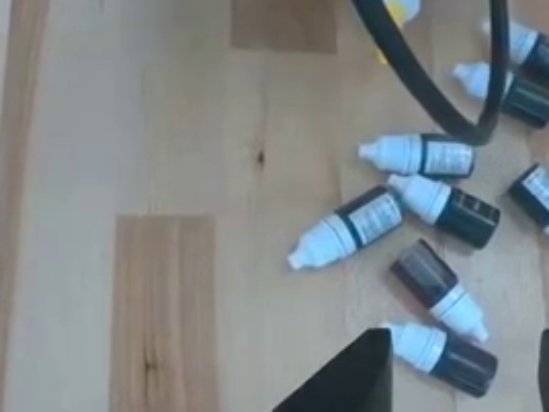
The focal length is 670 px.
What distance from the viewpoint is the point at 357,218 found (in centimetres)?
26.2

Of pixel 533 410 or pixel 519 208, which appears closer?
pixel 533 410

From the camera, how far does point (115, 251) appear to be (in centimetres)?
27.3

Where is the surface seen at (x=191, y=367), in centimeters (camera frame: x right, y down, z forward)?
(-3.1, 6.2, 26.2)

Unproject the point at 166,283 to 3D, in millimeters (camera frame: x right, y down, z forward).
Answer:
(-40, 31, 270)

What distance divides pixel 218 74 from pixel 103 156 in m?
0.058

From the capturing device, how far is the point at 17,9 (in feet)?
0.983

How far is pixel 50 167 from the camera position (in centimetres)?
28.1

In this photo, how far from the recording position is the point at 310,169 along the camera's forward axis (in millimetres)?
286

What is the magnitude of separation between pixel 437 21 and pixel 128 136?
0.487ft

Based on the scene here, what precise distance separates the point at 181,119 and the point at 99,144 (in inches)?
1.31

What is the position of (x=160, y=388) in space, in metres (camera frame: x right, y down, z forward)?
(-0.042, 0.069, 0.259)

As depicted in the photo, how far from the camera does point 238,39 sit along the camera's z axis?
0.987 feet

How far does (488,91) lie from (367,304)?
0.104 metres

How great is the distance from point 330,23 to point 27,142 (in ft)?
0.445

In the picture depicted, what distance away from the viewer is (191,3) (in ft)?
1.000

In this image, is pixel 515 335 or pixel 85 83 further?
pixel 85 83

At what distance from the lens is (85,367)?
26.1 centimetres

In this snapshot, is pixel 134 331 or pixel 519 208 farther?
pixel 519 208

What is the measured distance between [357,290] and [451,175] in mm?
63

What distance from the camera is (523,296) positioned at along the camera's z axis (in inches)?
10.79
